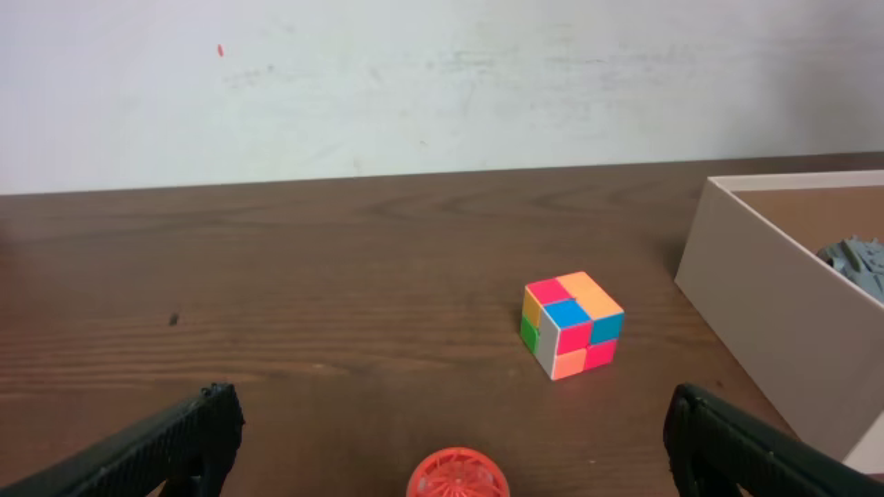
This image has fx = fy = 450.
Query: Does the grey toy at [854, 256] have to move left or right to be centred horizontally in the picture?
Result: left
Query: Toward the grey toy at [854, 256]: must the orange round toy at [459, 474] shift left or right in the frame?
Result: right
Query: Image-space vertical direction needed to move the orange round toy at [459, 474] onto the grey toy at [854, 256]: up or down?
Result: up
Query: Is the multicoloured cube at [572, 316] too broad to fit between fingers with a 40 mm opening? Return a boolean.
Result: true
